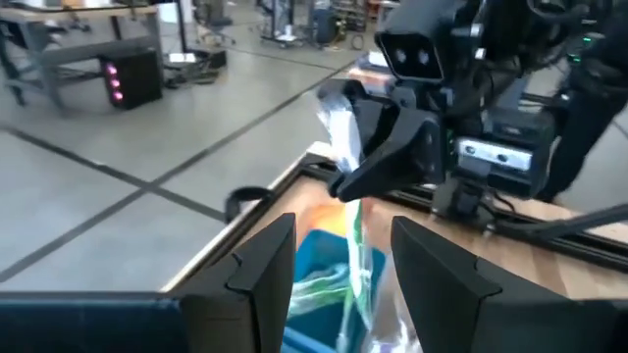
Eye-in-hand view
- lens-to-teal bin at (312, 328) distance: 40.2 cm
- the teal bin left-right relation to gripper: left
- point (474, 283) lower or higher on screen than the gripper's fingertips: lower
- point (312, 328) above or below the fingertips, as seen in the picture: below
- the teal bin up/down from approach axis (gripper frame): down by 26.1 cm
